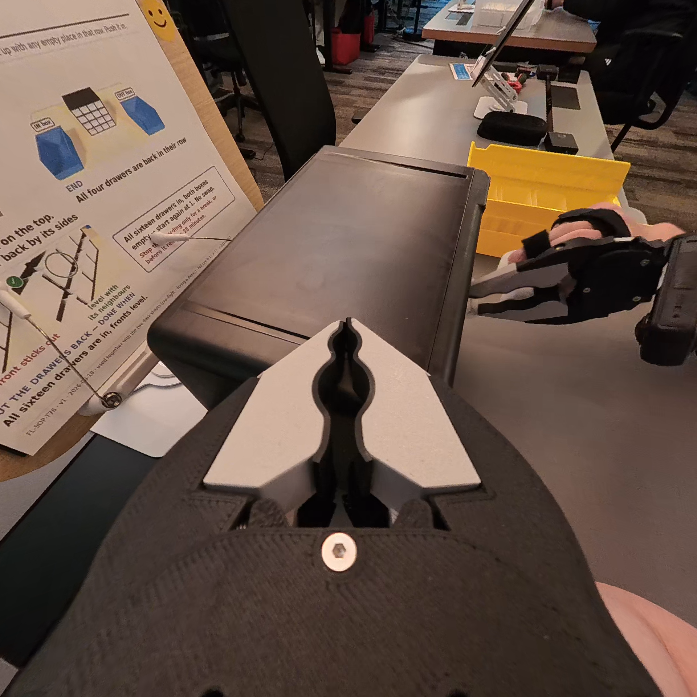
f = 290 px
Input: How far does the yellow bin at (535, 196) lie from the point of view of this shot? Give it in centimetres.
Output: That's 59.3 cm.
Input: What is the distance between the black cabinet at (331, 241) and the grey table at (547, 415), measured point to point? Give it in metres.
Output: roughly 0.339 m
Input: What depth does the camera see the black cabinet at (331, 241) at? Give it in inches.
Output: 7.8 in.
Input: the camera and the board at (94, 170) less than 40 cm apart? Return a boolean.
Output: True
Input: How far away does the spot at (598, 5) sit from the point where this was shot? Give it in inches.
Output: Roughly 56.4 in.
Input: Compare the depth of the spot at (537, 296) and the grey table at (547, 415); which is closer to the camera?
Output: The spot at (537, 296) is closer to the camera.
